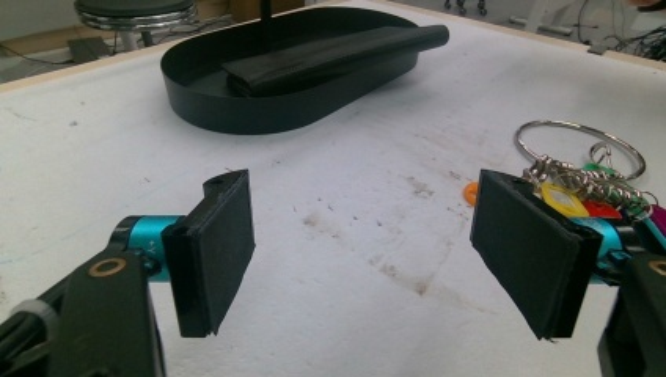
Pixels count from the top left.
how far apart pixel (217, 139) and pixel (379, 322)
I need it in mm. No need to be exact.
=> Close to 175mm.
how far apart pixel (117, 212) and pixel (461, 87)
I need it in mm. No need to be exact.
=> Close to 316mm.
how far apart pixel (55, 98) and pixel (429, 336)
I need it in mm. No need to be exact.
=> Close to 341mm.
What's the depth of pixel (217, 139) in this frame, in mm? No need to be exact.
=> Pixel (217, 139) sits about 252mm away.
